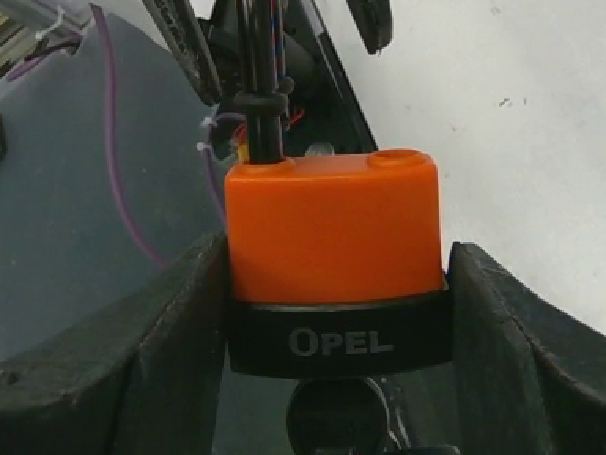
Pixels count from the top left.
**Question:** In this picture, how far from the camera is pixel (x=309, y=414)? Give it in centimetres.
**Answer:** About 14.6 cm.

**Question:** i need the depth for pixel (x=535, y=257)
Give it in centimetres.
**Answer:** The depth is 47.5 cm.

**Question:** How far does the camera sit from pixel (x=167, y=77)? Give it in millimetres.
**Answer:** Maybe 725 mm.

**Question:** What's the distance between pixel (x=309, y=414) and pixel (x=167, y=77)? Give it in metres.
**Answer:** Somewhere around 0.629 m.

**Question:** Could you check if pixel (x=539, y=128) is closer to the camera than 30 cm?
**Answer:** no

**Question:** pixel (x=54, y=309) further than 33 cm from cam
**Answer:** yes

